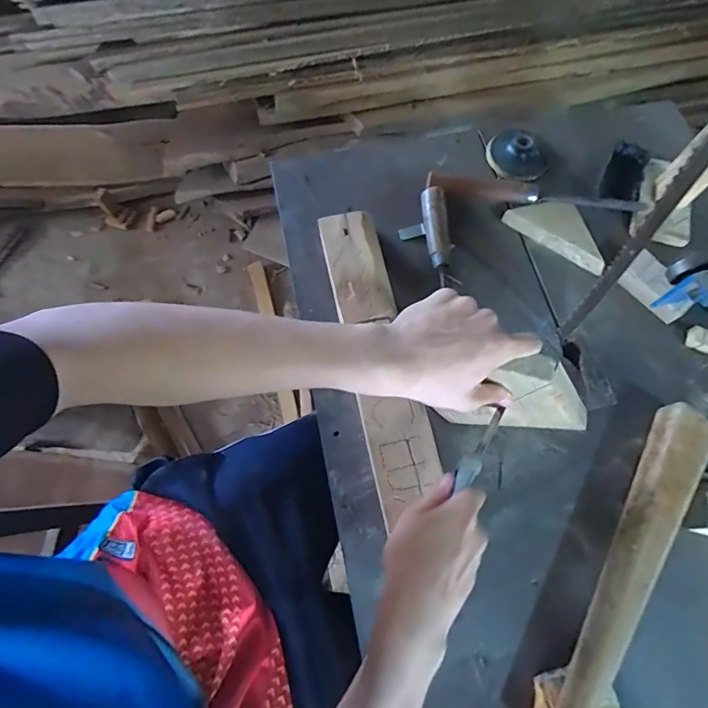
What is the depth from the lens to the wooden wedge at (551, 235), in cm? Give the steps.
Edge pixels: (505, 211), (605, 266)
Real size across the view ~ 15.4 cm
Size in pixels = sqrt((605 - 505)**2 + (266 - 211)**2) = 114 px
Focal length ~ 450 px
Depth = focal length * real size / size in pixels = 450 * 15.4 / 114 = 60.8 cm
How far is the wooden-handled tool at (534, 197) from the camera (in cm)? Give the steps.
Edge pixels: (425, 183), (644, 208)
Real size across the view ~ 30.5 cm
Size in pixels = sqrt((644 - 425)**2 + (208 - 183)**2) = 220 px
Depth = focal length * real size / size in pixels = 450 * 30.5 / 220 = 62.4 cm
